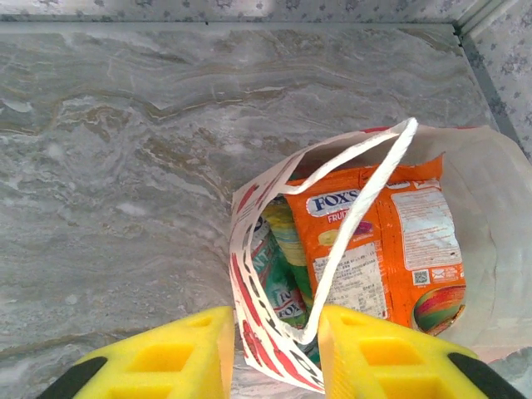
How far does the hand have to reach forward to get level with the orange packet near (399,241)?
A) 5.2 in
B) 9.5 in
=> A)
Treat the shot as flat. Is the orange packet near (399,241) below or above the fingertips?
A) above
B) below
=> A)
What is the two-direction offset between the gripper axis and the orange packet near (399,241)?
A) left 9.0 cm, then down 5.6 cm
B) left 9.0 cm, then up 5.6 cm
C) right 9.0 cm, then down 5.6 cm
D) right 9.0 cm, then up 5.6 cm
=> C)
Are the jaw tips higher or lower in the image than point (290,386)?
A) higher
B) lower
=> A)
